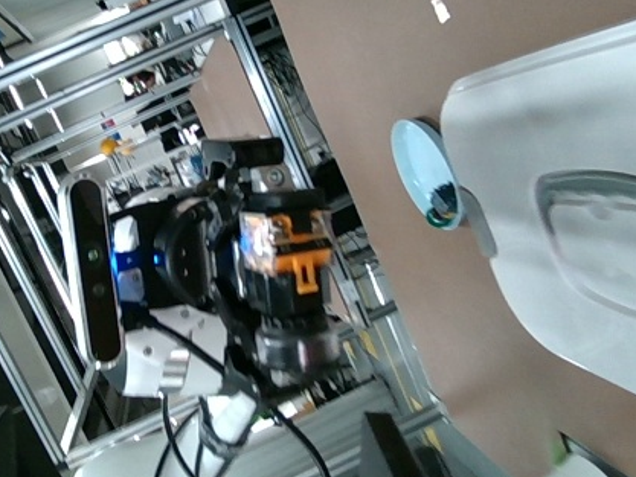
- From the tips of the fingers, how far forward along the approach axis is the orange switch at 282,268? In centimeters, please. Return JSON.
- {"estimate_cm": 11.9}
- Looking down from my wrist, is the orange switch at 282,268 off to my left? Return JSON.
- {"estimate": false}
